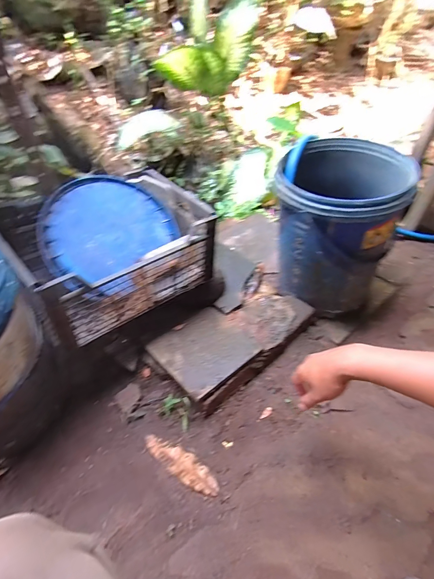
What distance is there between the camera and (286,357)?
0.83m

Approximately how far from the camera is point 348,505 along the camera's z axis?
0.62 m

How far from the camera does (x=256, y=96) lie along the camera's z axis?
2532mm

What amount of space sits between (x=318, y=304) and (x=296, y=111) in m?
1.27

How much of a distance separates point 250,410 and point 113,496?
0.32 m

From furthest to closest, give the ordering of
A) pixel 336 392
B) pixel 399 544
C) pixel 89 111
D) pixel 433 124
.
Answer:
pixel 89 111, pixel 433 124, pixel 399 544, pixel 336 392

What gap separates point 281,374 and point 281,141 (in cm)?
144.1

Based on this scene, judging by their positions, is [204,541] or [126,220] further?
[126,220]

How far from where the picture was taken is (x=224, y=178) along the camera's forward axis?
176.2cm

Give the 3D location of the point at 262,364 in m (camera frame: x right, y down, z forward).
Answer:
(0.109, 0.179, 0.788)

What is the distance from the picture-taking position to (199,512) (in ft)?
2.06

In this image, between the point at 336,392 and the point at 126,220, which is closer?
the point at 336,392

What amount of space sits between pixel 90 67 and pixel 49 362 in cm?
245.2

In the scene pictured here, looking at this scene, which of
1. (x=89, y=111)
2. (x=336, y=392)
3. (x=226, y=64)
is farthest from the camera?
(x=89, y=111)

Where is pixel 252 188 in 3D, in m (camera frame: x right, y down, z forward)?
(0.181, -0.511, 1.711)

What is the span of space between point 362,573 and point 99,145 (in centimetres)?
215.9

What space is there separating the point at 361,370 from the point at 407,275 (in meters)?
0.74

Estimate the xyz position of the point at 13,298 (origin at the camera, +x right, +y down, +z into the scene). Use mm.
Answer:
(-326, 15, 549)

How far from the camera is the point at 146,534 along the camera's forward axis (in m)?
0.60

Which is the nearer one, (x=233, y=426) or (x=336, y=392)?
(x=336, y=392)

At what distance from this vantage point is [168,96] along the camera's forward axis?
218.2 cm

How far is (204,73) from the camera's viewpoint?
5.719 feet

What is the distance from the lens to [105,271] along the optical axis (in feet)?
2.51
